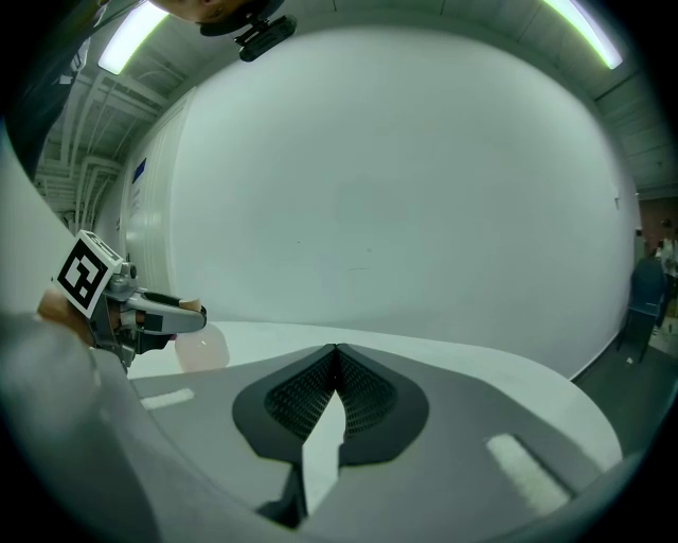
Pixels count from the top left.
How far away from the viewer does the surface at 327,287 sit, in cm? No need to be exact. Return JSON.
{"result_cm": 45}
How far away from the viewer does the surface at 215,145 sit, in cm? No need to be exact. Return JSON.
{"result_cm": 46}
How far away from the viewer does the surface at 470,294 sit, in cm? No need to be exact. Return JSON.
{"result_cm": 39}
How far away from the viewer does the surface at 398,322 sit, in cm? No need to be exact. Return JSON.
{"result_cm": 43}
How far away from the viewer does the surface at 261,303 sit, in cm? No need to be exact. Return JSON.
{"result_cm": 49}
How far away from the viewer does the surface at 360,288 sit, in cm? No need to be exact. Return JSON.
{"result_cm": 43}
